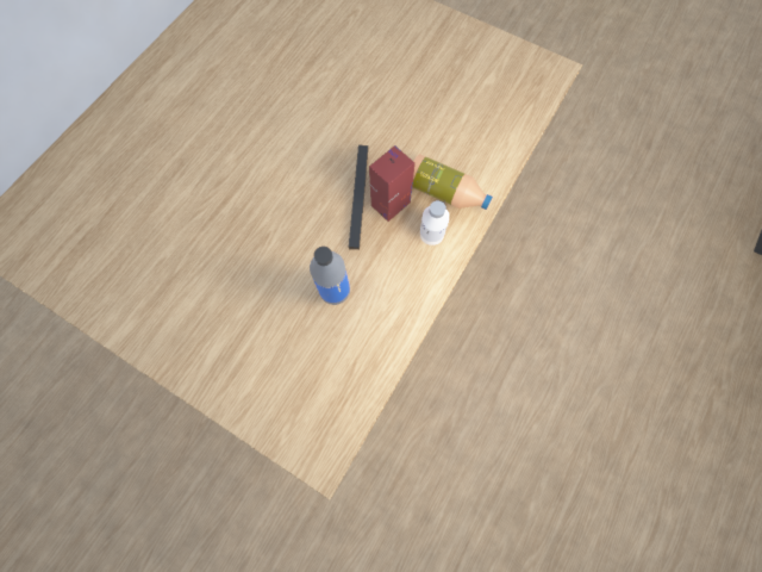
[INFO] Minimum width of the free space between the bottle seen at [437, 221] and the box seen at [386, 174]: 5.7 cm
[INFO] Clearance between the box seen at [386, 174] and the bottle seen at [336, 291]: 15.5 cm
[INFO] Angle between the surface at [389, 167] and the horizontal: 0°
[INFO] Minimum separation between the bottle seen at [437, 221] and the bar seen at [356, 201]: 12.2 cm
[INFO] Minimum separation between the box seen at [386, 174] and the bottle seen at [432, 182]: 1.2 cm
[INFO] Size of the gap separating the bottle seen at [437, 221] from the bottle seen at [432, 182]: 4.0 cm
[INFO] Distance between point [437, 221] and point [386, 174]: 13.0 cm
